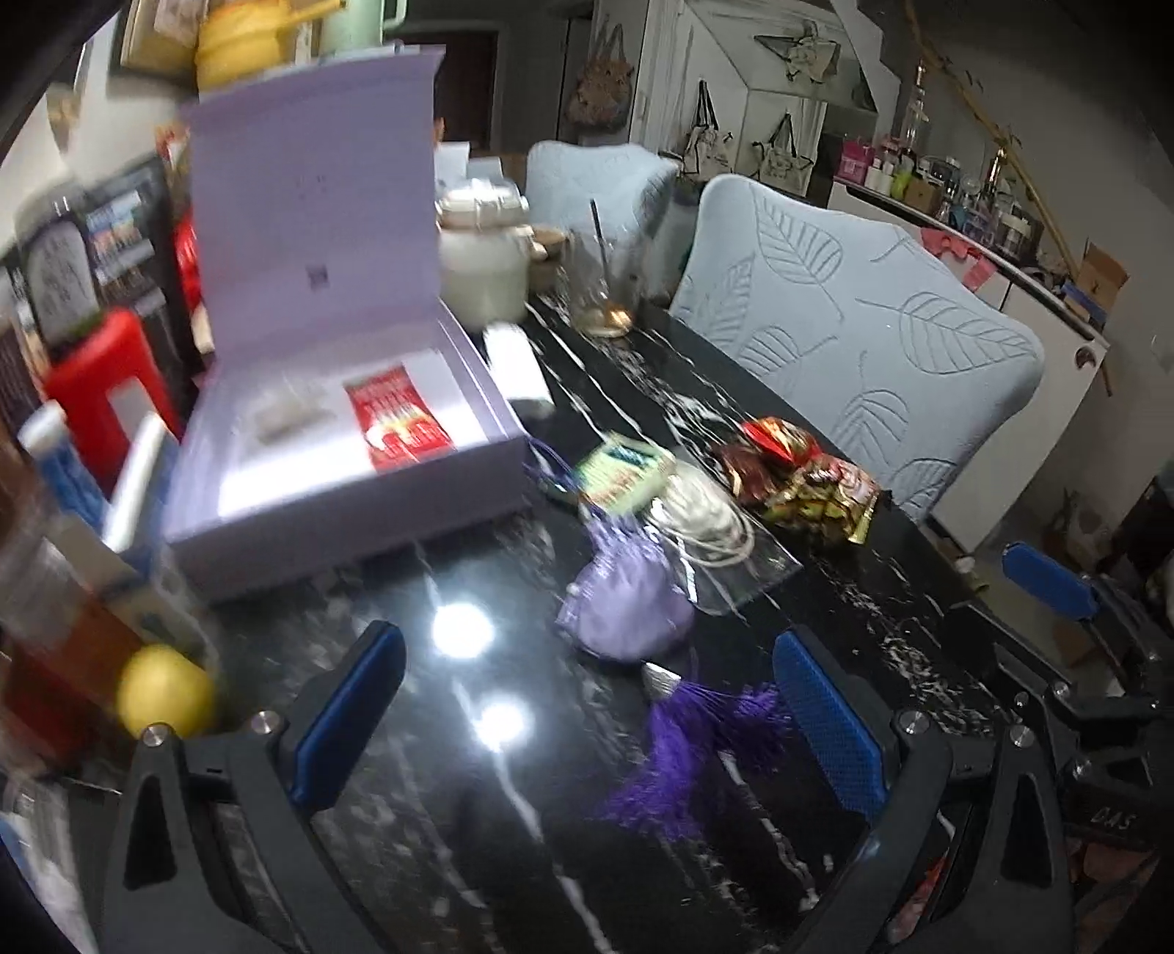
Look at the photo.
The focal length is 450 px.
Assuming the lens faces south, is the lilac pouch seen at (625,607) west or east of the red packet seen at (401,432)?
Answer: West
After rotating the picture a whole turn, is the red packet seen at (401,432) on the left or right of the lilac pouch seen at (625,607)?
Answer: Left
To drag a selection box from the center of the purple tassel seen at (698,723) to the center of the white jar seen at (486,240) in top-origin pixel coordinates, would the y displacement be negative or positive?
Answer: Negative
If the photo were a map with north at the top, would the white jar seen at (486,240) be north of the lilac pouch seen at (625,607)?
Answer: Yes
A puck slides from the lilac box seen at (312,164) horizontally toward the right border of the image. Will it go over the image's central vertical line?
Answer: Yes
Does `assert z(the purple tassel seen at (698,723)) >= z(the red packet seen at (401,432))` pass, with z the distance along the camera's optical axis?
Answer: No
